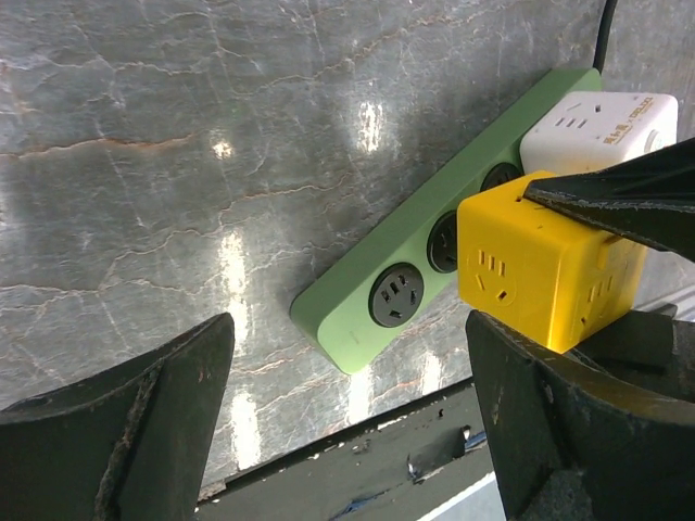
Input: If I nudge the white cube adapter horizontally to decrease its separation from the gripper, does it move left or right? Answer in JSON.
Output: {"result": "left"}
Input: After turning the image 90 degrees clockwise, is the green power strip below or above the white cube adapter? Answer in JSON.
Output: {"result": "above"}
Input: If objects in the photo were listed from top to bottom, which of the green power strip or the white cube adapter would come later? Answer in JSON.
Output: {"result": "the green power strip"}
Input: To drag the yellow cube plug away from the green power strip, should I pull it rightward in the picture? Answer in JSON.
Output: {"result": "yes"}
Input: Would turning the camera left swing it toward or away from the yellow cube plug? Answer in JSON.
Output: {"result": "away from"}
Input: Plotting raw top-origin pixel (x, y) centers on a standard y-up chart, which point sits nearer the chart's top, the white cube adapter or the yellow cube plug? Answer in JSON.
Output: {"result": "the yellow cube plug"}
